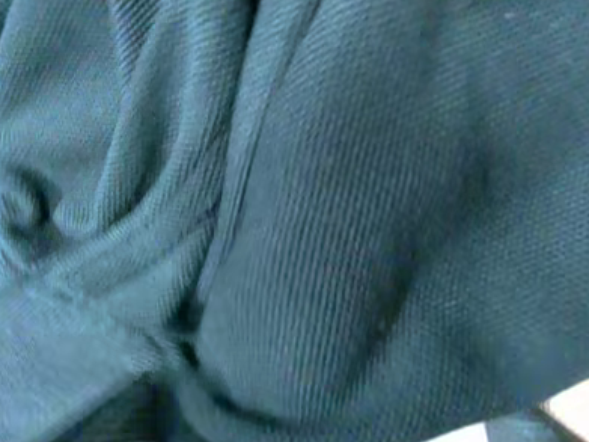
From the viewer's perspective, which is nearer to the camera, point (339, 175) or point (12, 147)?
point (339, 175)

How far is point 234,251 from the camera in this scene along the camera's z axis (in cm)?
7.2

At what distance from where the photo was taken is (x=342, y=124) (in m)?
0.061

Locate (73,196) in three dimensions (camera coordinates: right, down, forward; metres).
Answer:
(-0.042, -0.005, 0.095)

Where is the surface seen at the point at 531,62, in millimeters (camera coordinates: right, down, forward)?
(32, -21, 64)

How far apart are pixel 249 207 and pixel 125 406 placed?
1.53 inches

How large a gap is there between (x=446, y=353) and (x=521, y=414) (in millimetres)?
18

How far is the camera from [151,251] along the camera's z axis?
88 millimetres

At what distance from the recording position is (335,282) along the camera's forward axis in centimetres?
6.4

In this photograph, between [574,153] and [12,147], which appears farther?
[12,147]

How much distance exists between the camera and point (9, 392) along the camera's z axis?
0.109 metres

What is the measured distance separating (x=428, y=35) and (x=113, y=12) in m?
0.049

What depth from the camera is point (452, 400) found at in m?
0.065

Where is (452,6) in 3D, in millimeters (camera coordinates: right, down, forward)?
(20, -27, 60)

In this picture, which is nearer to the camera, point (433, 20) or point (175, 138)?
point (433, 20)

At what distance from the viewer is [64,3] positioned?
80 millimetres

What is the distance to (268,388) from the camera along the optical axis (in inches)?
2.68

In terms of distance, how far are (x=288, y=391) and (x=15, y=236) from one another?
66mm

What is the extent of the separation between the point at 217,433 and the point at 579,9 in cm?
7.9

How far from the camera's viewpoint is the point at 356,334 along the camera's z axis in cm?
6.5

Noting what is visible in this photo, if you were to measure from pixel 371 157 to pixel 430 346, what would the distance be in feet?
0.087
